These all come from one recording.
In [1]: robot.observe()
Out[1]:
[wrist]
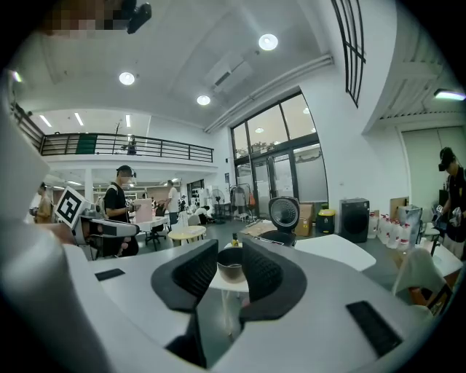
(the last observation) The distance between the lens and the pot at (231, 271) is 0.50 m.
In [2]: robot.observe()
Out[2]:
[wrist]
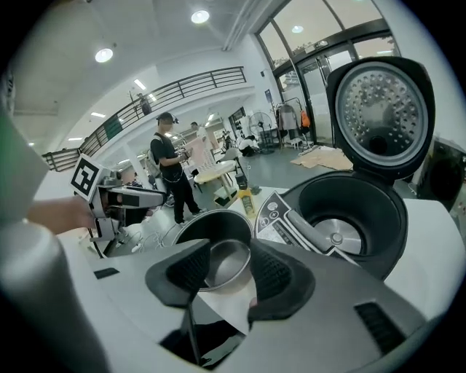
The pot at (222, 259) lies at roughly 0.35 m from the camera.
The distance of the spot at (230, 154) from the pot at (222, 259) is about 2.04 m.
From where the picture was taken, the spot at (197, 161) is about 1.38 m away.
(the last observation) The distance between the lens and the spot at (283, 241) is 0.13 m.
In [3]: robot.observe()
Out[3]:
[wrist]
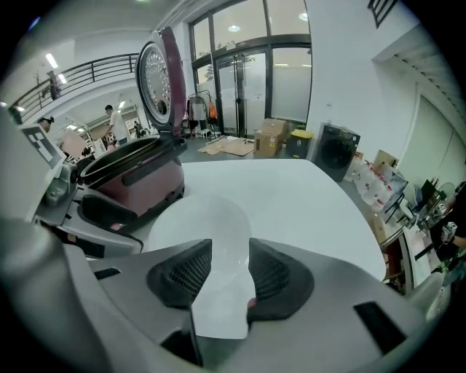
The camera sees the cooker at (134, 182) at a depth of 0.17 m.
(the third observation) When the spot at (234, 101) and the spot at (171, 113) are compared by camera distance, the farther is the spot at (234, 101).
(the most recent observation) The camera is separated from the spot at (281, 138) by 2.22 m.
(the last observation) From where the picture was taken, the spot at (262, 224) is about 0.26 m away.
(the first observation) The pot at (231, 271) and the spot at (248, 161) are 4.29 m apart.
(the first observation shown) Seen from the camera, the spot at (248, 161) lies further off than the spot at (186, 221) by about 2.84 m.
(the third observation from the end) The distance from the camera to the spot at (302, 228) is 2.30 m.
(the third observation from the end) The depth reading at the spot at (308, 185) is 2.94 m.
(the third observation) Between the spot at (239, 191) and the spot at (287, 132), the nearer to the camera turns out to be the spot at (239, 191).
